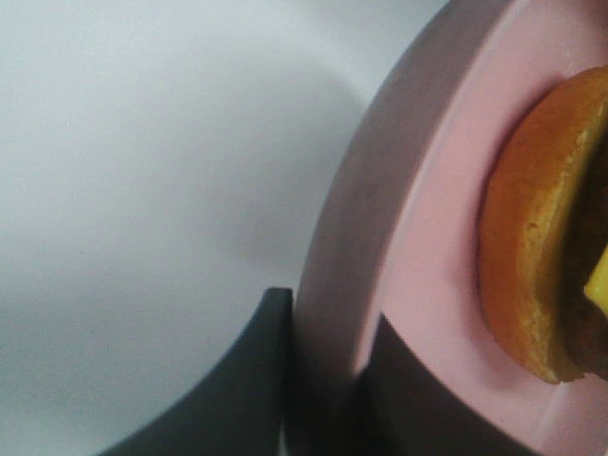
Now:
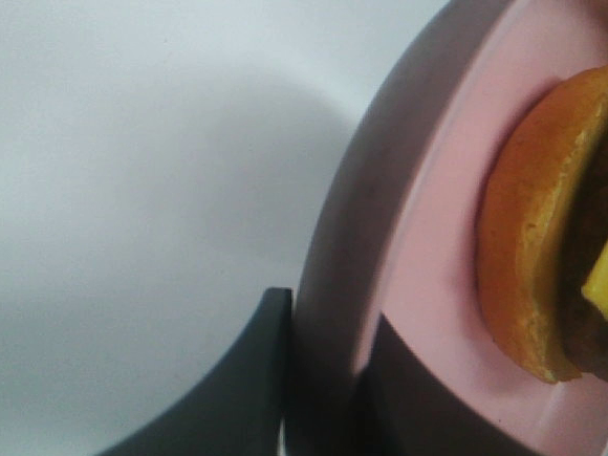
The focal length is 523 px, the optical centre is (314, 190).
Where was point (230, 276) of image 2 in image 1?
[43, 412]
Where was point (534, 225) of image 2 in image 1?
moved
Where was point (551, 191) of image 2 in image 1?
moved
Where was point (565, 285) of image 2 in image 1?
moved
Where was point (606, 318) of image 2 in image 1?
moved
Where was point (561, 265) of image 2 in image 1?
moved
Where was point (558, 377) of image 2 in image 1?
moved
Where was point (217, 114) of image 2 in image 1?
[32, 203]
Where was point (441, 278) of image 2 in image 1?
moved
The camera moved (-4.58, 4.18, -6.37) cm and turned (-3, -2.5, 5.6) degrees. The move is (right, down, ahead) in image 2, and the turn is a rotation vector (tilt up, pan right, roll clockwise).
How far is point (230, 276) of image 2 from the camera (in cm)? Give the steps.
In image 1: (43, 412)
Lens distortion: small
With the camera's turn undone = (43, 412) rotated by (3, 2.5, -5.6) degrees = (97, 399)
Parallax in x = 97 - 230 = -133 px
Pixels from centre = 97 - 314 = -217 px
Depth = (focal length * move right - pixels from centre * move ahead) / parallax = (523 * (-4.58) - (-217) * (-6.37)) / (-133) = (-2395.34 - 1382.29) / (-133) = -3777.63 / (-133) = 28.4 cm
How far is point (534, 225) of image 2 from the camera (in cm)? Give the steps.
In image 1: it moved, so can't triangulate
Depth by eye ~ 13.6 cm
